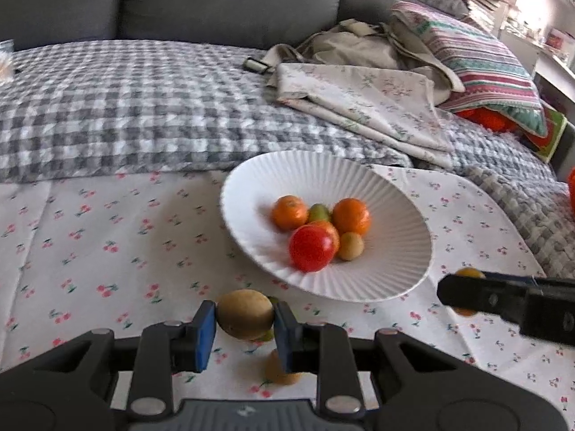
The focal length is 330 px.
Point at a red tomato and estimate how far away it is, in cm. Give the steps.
Position in the image: (311, 248)
Edges: (300, 226), (321, 268)
Span in pixels = sqrt((321 - 300)^2 + (268 - 226)^2) = 47 px
Actual span ≈ 3.7 cm
Depth = focal length * actual span / span in pixels = 330 * 3.7 / 47 = 26.0 cm
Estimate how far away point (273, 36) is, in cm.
73.1
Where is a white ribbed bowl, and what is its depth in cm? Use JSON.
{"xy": [392, 208], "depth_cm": 34.5}
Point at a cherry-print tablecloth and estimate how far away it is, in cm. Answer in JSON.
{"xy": [27, 252], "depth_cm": 27.0}
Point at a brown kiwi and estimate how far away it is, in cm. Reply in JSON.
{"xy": [245, 316], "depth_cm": 13.5}
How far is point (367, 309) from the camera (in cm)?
27.6
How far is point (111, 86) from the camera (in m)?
0.40
